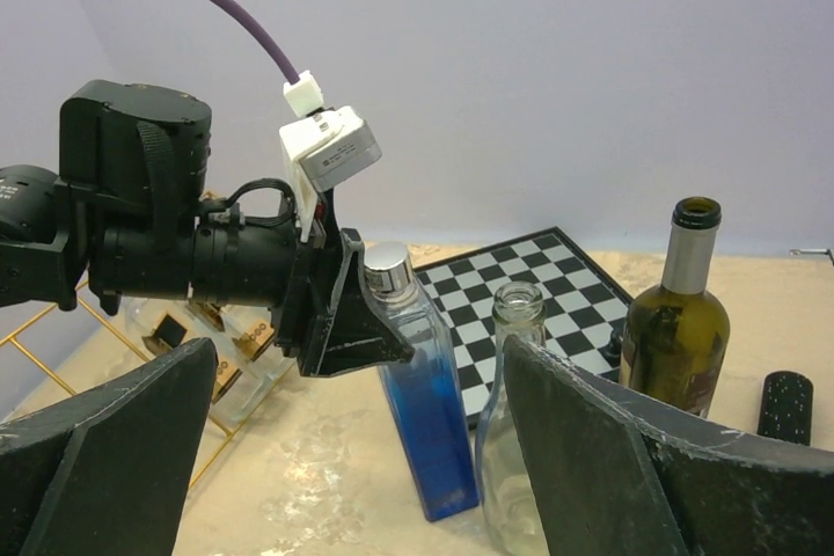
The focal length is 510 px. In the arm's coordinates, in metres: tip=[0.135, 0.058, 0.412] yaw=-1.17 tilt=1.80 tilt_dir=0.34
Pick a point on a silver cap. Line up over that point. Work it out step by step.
Silver cap: pixel (389, 275)
Spot straight below the gripper: below the picture
Gap right in the picture ≈ 0.003 m
Gap up in the picture ≈ 0.183 m
Picture right, in the arm's axes = (cos(yaw), sin(yaw)) = (cos(-1.17), sin(-1.17)) = (0.390, -0.921)
Picture up, in the arm's axes = (-sin(yaw), cos(yaw)) = (0.921, 0.390)
Move = gap right × picture right + gap up × picture up = 0.003 × (0.390, -0.921) + 0.183 × (0.921, 0.390) = (0.170, 0.069) m
Goal = tip + move = (0.135, 0.058) + (0.170, 0.069) = (0.305, 0.127) m
Distance to move = √(0.170² + 0.069²) = 0.183 m
Already lined up (within 0.02 m)? 0.183 ≥ 0.02, so no
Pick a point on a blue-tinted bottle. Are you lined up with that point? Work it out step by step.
Blue-tinted bottle: pixel (421, 382)
Spot straight below the gripper: below the picture
Gap right in the picture ≈ 0.006 m
Gap up in the picture ≈ 0.175 m
Picture right, in the arm's axes = (cos(yaw), sin(yaw)) = (cos(-1.17), sin(-1.17)) = (0.390, -0.921)
Picture up, in the arm's axes = (-sin(yaw), cos(yaw)) = (0.921, 0.390)
Move = gap right × picture right + gap up × picture up = 0.006 × (0.390, -0.921) + 0.175 × (0.921, 0.390) = (0.164, 0.063) m
Goal = tip + move = (0.135, 0.058) + (0.164, 0.063) = (0.299, 0.121) m
Distance to move = √(0.164² + 0.063²) = 0.176 m
Lined up (within 0.02 m)? 0.176 ≥ 0.02, so no
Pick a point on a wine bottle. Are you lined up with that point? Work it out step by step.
Wine bottle: pixel (677, 324)
Spot straight below the gripper: below the picture
Gap right in the picture ≈ 0.206 m
Gap up in the picture ≈ 0.193 m
Picture right, in the arm's axes = (cos(yaw), sin(yaw)) = (cos(-1.17), sin(-1.17)) = (0.390, -0.921)
Picture up, in the arm's axes = (-sin(yaw), cos(yaw)) = (0.921, 0.390)
Move = gap right × picture right + gap up × picture up = 0.206 × (0.390, -0.921) + 0.193 × (0.921, 0.390) = (0.258, -0.114) m
Goal = tip + move = (0.135, 0.058) + (0.258, -0.114) = (0.393, -0.056) m
Distance to move = √(0.258² + (-0.114)²) = 0.282 m
Lined up (within 0.02 m)? 0.282 ≥ 0.02, so no
